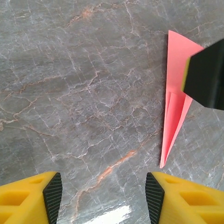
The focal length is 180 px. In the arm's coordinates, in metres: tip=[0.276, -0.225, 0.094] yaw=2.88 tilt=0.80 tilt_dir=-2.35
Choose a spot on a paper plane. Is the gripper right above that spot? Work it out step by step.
Paper plane: at (174, 112)
Going straight down, the gripper lands at: (62, 169)
Gap right in the image: about 0.142 m
Gap up in the image: about 0.065 m
Image right, in the arm's axes = (cos(yaw), sin(yaw)) = (cos(2.88), sin(2.88)) = (-0.966, 0.259)
Image up, in the arm's axes = (-sin(yaw), cos(yaw)) = (-0.259, -0.966)
Move = gap right * image right + gap up * image up = 0.142 * (-0.966, 0.259) + 0.065 * (-0.259, -0.966) = (-0.154, -0.026) m
Target = tip + move = (0.276, -0.225) + (-0.154, -0.026) = (0.122, -0.251) m
Length of the move = sqrt((-0.154)^2 + (-0.026)^2) = 0.156 m
Lined up (within 0.02 m)? 0.156 >= 0.02, so no
